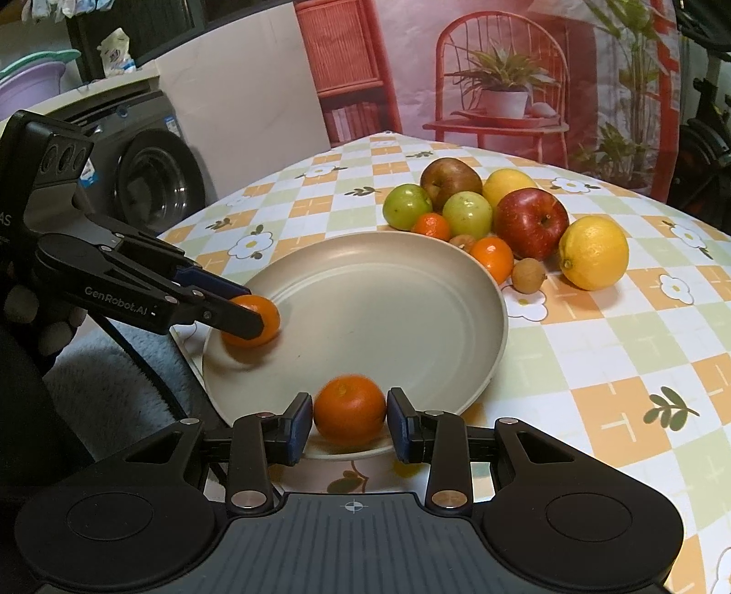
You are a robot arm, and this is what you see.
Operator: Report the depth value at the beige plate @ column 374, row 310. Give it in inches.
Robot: 9.5
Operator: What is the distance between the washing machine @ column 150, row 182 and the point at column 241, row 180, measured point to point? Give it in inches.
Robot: 15.2
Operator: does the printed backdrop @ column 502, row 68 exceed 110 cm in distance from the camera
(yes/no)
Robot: No
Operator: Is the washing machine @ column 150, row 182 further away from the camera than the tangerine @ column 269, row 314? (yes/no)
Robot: Yes
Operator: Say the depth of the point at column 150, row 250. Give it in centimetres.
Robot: 20.6
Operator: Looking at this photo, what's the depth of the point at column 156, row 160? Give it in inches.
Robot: 40.9
